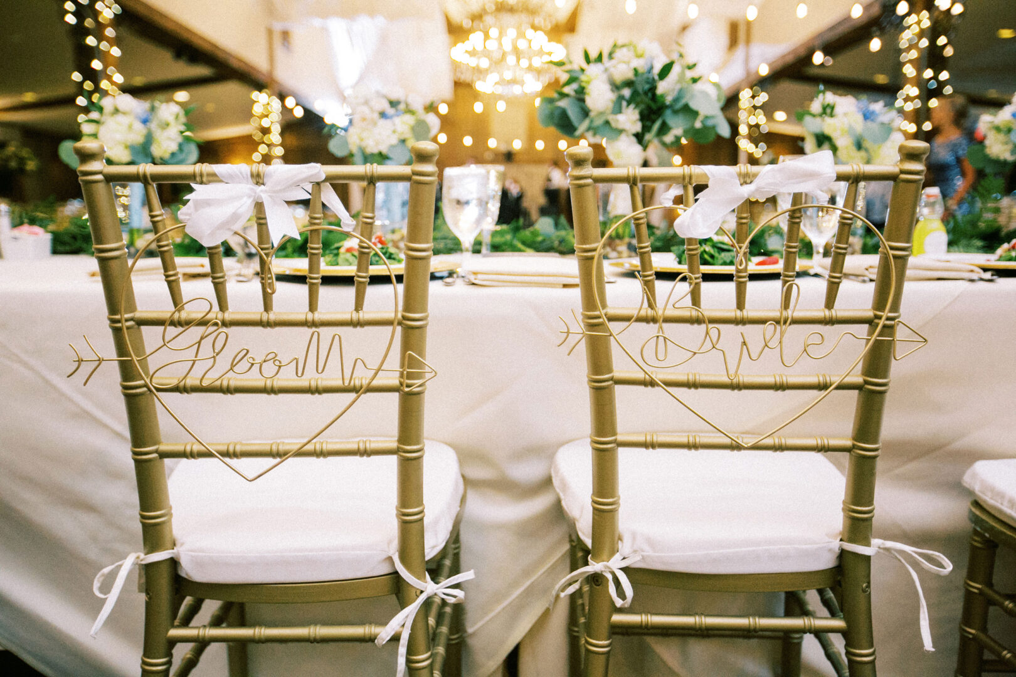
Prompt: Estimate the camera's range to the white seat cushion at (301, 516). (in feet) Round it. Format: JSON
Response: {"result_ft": 4}

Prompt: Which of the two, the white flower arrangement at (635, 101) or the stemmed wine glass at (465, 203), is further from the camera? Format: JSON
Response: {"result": "white flower arrangement"}

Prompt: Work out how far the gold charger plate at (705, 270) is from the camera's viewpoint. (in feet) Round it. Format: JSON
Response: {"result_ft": 4}

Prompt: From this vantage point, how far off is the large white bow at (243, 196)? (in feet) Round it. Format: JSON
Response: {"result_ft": 3}

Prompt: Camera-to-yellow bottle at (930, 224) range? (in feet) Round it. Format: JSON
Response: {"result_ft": 6}

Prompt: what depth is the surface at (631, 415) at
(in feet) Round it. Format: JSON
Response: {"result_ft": 5}

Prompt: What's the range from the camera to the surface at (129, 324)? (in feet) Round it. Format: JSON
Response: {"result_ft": 3}

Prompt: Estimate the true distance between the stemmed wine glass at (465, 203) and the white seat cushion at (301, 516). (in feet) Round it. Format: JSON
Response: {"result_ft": 2}

